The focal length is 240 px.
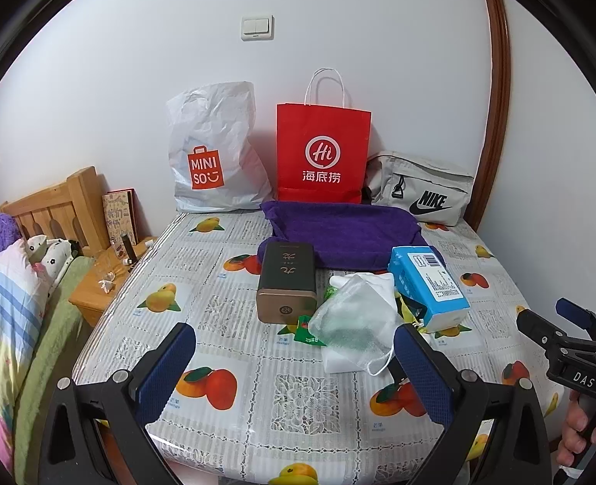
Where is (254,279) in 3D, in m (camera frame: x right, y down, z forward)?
(-0.076, 0.064, 0.408)

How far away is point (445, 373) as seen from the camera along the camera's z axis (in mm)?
63

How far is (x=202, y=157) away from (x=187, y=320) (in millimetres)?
356

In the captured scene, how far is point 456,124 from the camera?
0.595 metres

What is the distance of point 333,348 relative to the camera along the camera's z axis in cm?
26.2

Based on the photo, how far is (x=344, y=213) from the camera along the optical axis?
1.953 feet

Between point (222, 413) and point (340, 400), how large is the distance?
0.142m

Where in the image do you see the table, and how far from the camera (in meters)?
[299, 398], 0.238 meters

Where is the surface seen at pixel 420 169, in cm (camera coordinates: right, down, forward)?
(33.9, -20.7, 57.2)

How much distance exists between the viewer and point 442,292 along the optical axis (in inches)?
12.45

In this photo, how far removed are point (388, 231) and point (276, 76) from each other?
0.521 metres

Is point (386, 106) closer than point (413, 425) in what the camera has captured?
No

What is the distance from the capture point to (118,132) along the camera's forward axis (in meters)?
0.596

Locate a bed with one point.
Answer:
(25, 297)

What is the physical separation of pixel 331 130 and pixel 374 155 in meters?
0.156

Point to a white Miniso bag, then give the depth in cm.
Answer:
[214, 151], 47.8 cm

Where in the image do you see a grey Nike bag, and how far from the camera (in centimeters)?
(422, 189), 57.6 centimeters

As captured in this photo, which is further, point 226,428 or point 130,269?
point 130,269

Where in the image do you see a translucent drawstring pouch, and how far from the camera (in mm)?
[353,320], 270 mm

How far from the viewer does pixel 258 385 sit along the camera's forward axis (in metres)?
0.248

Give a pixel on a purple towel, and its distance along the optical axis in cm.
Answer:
[349, 233], 53.8 cm

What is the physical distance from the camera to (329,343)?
10.38 inches

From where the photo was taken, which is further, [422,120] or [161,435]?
[422,120]
